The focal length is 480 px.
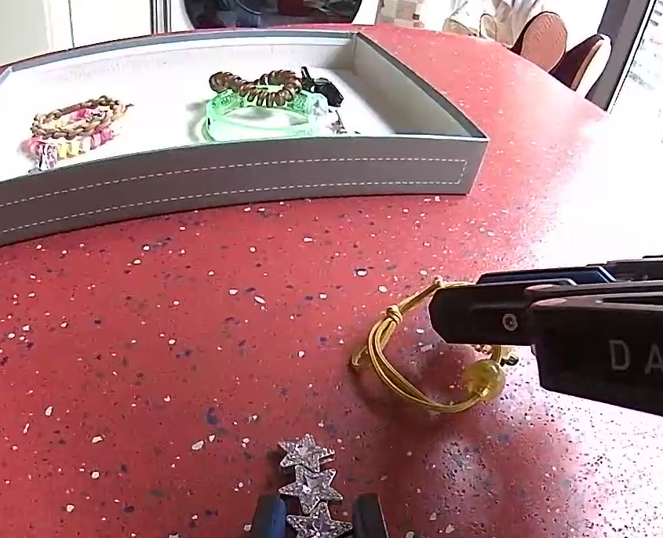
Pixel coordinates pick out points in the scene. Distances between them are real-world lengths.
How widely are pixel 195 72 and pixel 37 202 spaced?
0.220 metres

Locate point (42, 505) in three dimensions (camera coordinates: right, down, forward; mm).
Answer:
(-87, 65, 113)

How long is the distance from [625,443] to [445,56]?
1.521 ft

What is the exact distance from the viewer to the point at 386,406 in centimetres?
15.6

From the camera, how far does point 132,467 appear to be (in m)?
0.127

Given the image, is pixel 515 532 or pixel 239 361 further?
pixel 239 361

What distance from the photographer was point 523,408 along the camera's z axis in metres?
0.162

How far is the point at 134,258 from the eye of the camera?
0.641 ft

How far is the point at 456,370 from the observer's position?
0.172 m

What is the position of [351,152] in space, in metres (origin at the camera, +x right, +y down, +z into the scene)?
(0.010, -0.056, 0.226)

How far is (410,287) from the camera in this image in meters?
0.201

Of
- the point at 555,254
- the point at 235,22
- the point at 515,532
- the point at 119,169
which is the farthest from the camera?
the point at 235,22

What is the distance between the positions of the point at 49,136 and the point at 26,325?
0.479 ft

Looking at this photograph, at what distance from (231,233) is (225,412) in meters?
0.092

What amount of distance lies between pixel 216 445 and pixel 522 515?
100 mm

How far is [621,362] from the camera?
72 mm

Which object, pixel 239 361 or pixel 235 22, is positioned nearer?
pixel 239 361

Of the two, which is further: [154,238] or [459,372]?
[154,238]

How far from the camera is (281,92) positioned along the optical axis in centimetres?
28.8

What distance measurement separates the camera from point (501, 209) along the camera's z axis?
0.861 feet

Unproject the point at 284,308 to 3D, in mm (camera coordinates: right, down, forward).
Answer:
(-18, 15, 183)

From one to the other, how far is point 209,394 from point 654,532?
0.169 meters

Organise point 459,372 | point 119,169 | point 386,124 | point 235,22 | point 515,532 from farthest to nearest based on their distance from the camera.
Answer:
point 235,22, point 386,124, point 119,169, point 459,372, point 515,532
